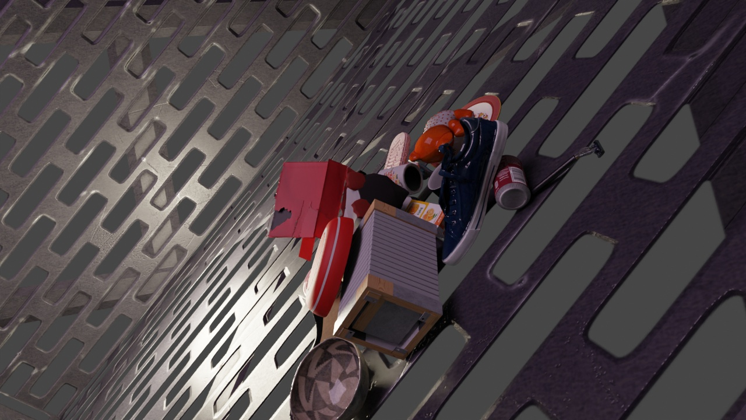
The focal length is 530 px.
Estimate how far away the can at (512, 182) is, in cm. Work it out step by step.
Endpoints: (502, 156), (520, 209)
True size ≈ 10.7 cm
Size in pixels = √((520 − 502)² + (209 − 156)²) = 56 px
Distance from the camera = focal length × true size ÷ size in pixels = 530 × 10.7 ÷ 56 = 101.3 cm
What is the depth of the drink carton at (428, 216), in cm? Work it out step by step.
Endpoints: (406, 200), (443, 231)
True size ≈ 10.5 cm
Size in pixels = √((443 − 406)² + (231 − 200)²) = 48 px
Distance from the camera = focal length × true size ÷ size in pixels = 530 × 10.5 ÷ 48 = 115.9 cm
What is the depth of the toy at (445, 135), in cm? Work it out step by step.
Endpoints: (459, 108), (427, 163)
True size ≈ 15.4 cm
Size in pixels = √((459 − 427)² + (163 − 108)²) = 64 px
Distance from the camera = focal length × true size ÷ size in pixels = 530 × 15.4 ÷ 64 = 127.5 cm
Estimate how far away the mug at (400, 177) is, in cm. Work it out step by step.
Endpoints: (383, 169), (417, 192)
True size ≈ 10.2 cm
Size in pixels = √((417 − 383)² + (192 − 169)²) = 41 px
Distance from the camera = focal length × true size ÷ size in pixels = 530 × 10.2 ÷ 41 = 131.9 cm
